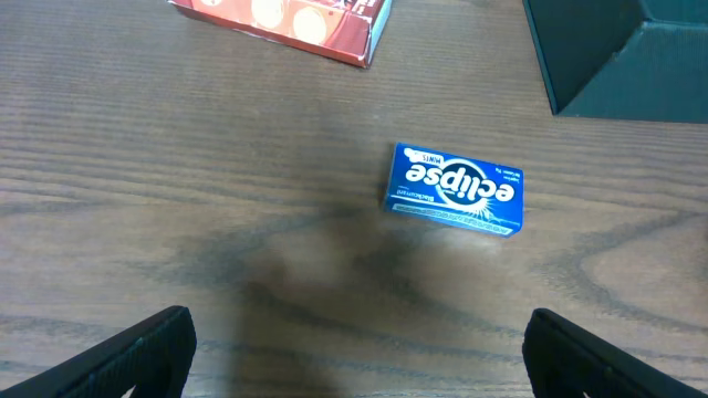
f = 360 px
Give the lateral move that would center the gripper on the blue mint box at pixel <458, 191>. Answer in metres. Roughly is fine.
0.06 metres right.
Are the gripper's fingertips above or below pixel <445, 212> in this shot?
Below.
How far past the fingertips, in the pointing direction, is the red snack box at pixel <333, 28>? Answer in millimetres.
181 millimetres.
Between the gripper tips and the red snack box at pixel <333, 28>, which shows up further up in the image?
The red snack box at pixel <333, 28>.
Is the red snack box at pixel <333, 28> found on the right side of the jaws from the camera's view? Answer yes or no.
No.
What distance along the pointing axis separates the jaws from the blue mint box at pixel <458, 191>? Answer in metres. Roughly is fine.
0.11 metres.
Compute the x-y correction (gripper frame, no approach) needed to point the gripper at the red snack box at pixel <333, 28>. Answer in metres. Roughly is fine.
0.01 metres left / 0.07 metres up.
